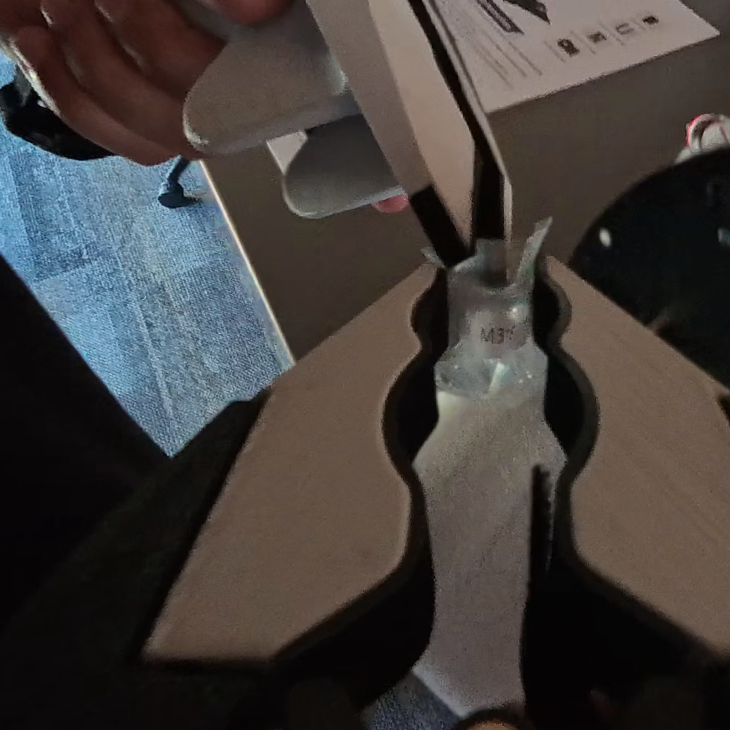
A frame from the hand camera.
**Question:** What's the camera's distance to the point at [330, 56]?
**Answer:** Close to 146 mm.

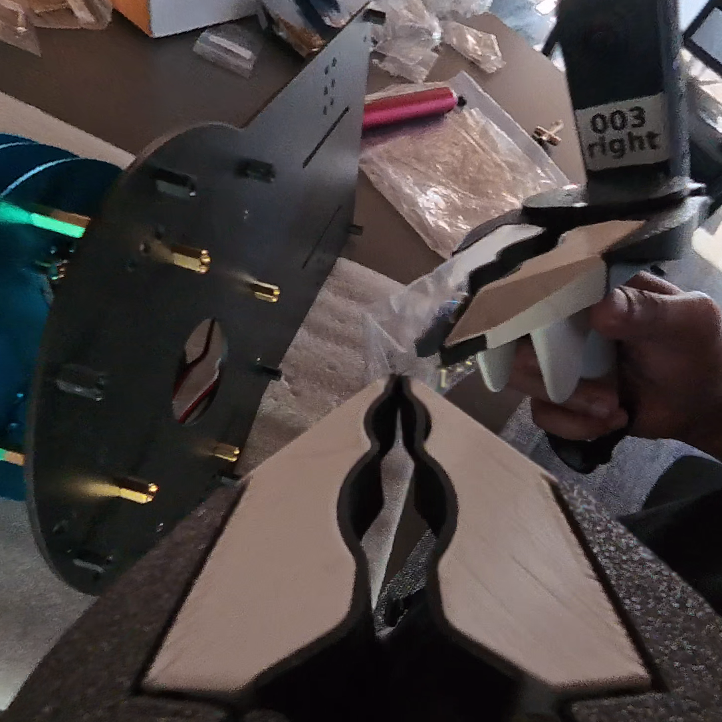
**Question:** What's the camera's distance to the point at [114, 351]?
**Answer:** Close to 145 mm.

